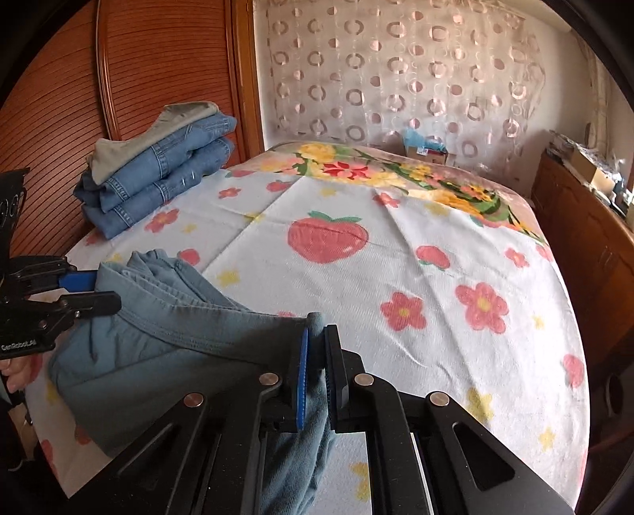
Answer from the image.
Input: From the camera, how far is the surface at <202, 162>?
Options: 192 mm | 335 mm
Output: 335 mm
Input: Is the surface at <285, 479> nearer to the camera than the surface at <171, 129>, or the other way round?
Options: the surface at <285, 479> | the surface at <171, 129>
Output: the surface at <285, 479>
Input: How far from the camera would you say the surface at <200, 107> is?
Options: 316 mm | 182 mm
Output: 316 mm
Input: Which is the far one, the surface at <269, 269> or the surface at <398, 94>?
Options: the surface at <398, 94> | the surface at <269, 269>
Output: the surface at <398, 94>
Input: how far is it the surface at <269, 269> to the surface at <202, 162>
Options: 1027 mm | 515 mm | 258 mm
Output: 258 mm
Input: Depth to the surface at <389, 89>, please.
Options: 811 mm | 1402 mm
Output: 1402 mm
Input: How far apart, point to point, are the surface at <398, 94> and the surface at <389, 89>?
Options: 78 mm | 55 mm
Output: 78 mm
